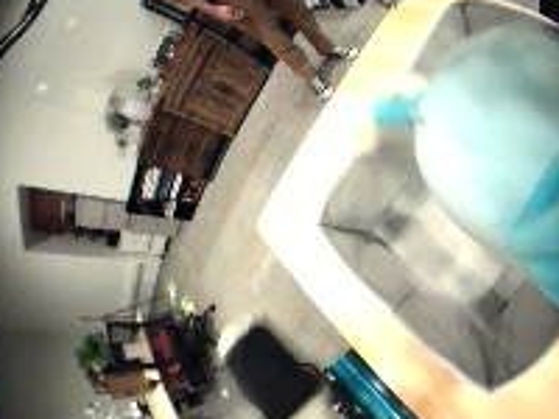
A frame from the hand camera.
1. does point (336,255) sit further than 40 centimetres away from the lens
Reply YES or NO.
NO
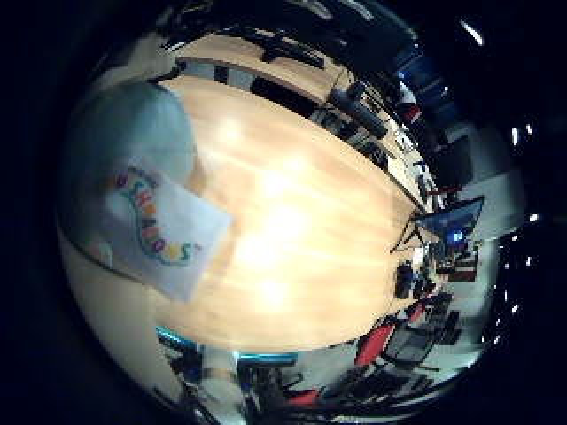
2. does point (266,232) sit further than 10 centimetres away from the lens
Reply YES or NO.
YES
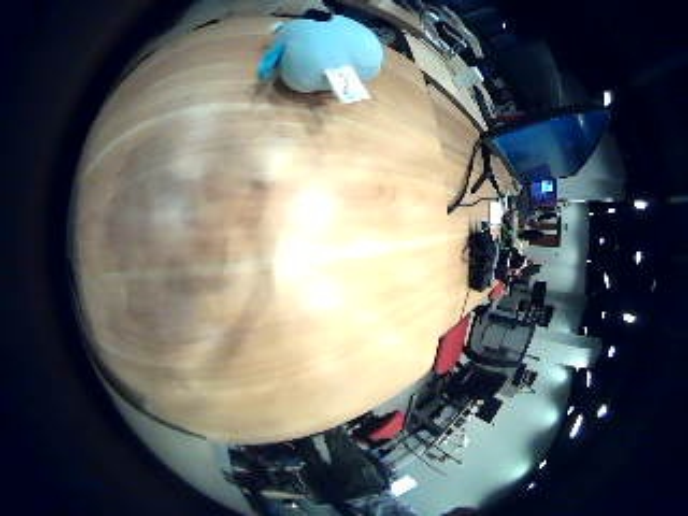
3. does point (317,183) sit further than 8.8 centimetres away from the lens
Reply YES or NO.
YES
